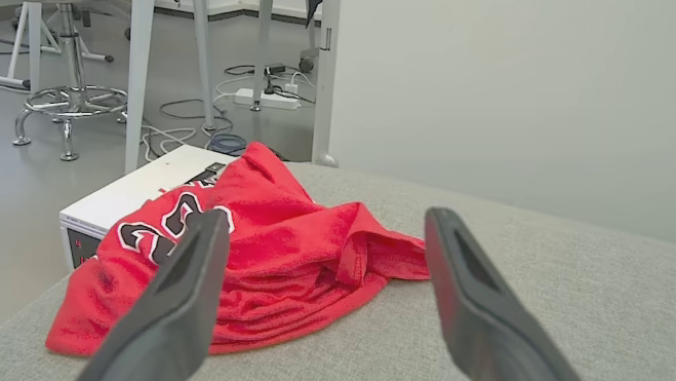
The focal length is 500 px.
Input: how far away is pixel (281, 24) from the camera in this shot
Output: Roughly 301.2 cm.
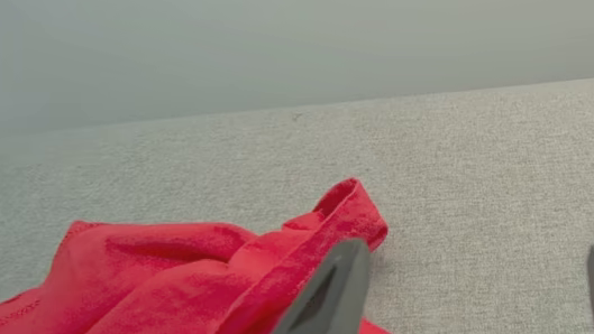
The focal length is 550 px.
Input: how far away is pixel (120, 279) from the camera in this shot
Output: Roughly 27.4 cm.
